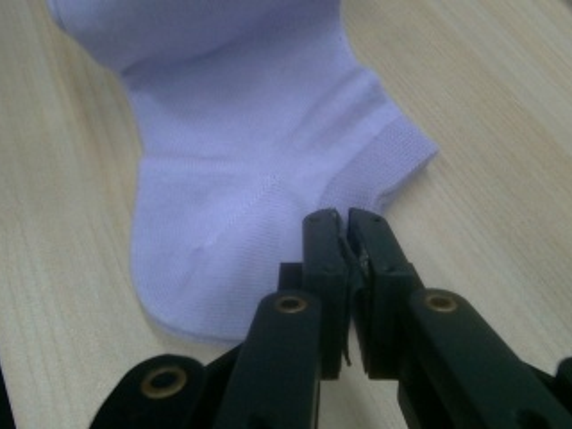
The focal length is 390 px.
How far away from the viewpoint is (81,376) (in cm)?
11.4

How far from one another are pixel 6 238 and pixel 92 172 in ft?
0.111

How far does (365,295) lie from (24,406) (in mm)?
104

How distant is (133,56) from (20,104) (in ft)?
0.187

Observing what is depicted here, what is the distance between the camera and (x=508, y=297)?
0.115 metres

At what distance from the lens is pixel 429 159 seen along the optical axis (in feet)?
0.428

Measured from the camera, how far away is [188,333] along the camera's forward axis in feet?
0.314

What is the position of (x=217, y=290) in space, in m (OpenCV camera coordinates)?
(-0.017, 0.019, 0.097)

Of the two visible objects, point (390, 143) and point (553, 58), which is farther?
point (553, 58)

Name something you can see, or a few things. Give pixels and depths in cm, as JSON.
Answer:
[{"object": "sock", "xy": [240, 170], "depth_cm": 11.2}]

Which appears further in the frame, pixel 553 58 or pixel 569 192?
pixel 553 58

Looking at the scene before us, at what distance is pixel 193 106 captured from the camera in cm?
12.8

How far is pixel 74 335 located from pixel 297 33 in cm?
12.2

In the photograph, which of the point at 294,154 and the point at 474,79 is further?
the point at 474,79

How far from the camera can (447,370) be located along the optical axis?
0.169 ft

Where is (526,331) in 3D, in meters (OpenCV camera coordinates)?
(0.071, 0.035, 0.111)

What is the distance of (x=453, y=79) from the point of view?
14.5cm

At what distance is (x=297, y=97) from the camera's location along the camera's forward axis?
4.97 inches
